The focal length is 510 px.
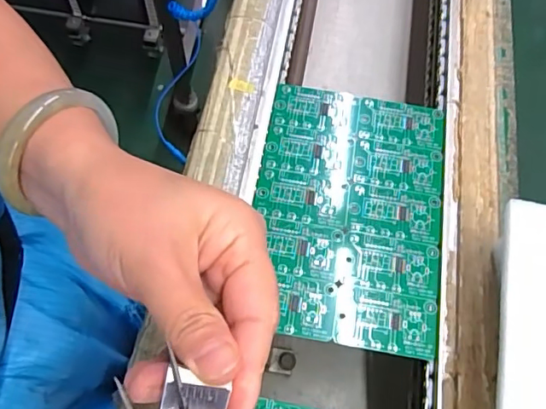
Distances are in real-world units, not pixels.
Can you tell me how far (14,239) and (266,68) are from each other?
0.766 feet

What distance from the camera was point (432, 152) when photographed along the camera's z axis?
1.202 feet

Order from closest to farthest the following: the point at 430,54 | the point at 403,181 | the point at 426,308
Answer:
the point at 426,308, the point at 403,181, the point at 430,54

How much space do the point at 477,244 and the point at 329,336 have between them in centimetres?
11.2

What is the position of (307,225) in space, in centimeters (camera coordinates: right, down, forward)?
(2.3, 1.4, 33.8)

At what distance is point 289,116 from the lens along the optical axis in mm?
374

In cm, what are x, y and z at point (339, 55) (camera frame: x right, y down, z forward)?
(7.1, -16.0, 55.1)

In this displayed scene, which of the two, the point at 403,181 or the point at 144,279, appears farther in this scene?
the point at 403,181

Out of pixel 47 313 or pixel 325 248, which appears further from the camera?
pixel 47 313

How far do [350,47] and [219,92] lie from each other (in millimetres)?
243

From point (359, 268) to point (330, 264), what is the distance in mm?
19

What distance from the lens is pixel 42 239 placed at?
1.360ft

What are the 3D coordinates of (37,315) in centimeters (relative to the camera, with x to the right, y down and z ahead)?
(-17.7, 8.4, 38.6)

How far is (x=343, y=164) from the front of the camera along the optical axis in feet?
1.177

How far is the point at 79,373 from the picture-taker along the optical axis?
1.388 feet

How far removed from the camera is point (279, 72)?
39.1 cm

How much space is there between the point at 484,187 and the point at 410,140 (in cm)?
6.1

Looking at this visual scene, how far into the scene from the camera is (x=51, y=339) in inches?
15.30

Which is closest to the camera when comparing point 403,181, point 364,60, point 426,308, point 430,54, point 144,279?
point 144,279

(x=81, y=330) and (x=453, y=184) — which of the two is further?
(x=81, y=330)

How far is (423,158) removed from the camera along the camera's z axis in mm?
364

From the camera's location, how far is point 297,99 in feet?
1.249

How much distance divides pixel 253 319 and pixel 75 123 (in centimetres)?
12.8
